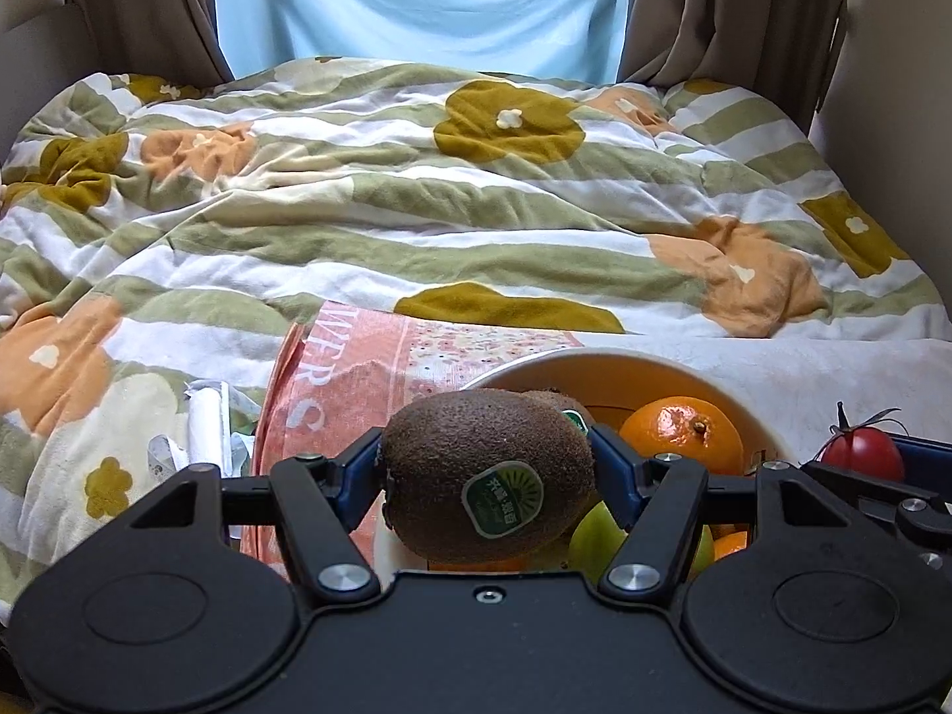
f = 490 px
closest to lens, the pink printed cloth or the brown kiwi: brown kiwi
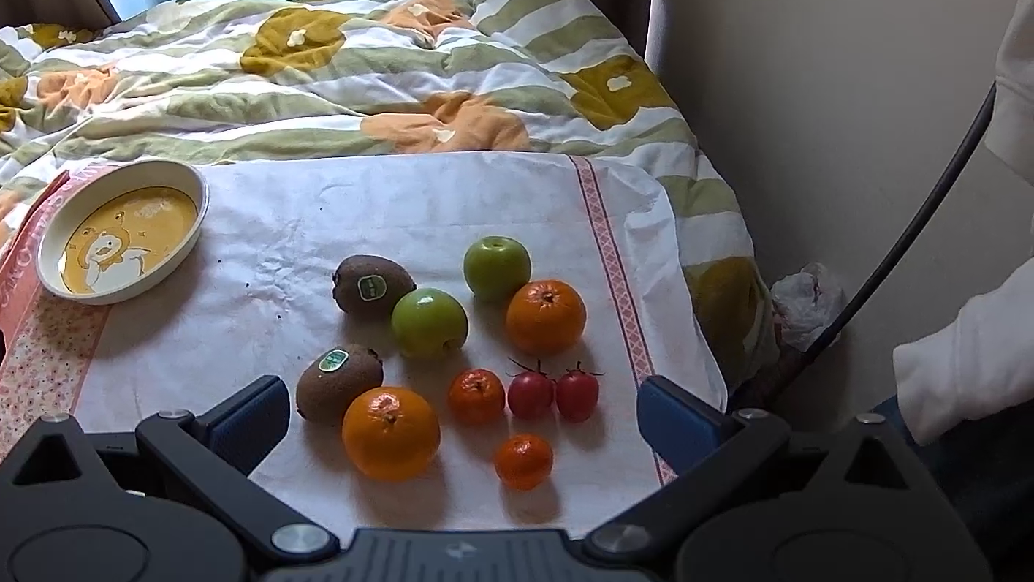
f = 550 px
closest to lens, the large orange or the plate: large orange
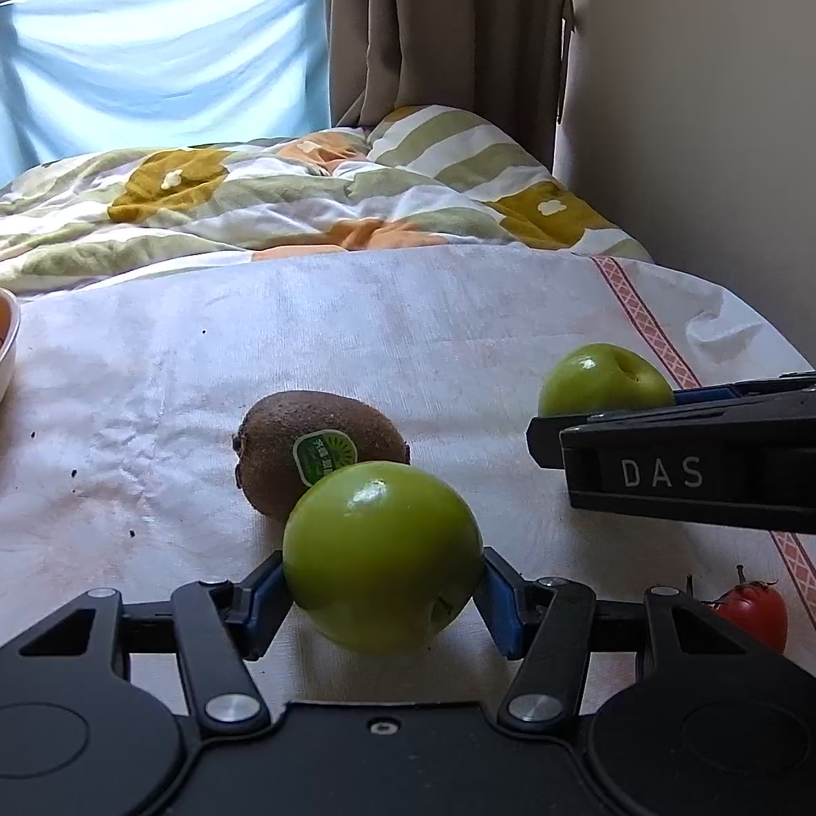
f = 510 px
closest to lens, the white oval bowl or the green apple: green apple
